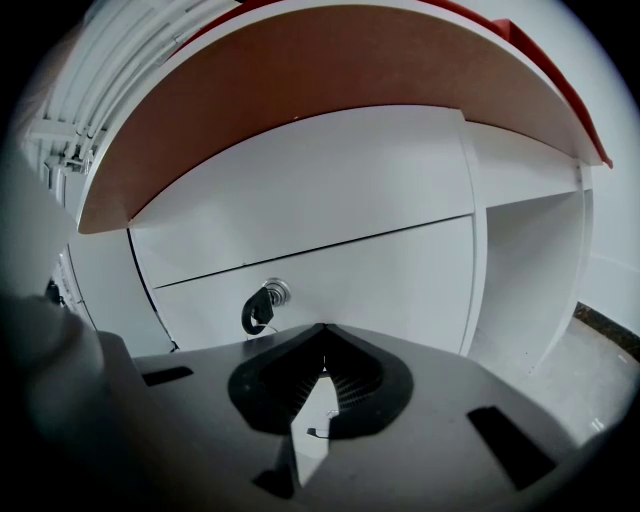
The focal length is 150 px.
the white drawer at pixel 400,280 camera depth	0.100 m
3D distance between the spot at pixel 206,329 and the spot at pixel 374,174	0.196 m
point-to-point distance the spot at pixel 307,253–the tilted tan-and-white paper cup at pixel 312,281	not found
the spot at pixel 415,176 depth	0.083 m
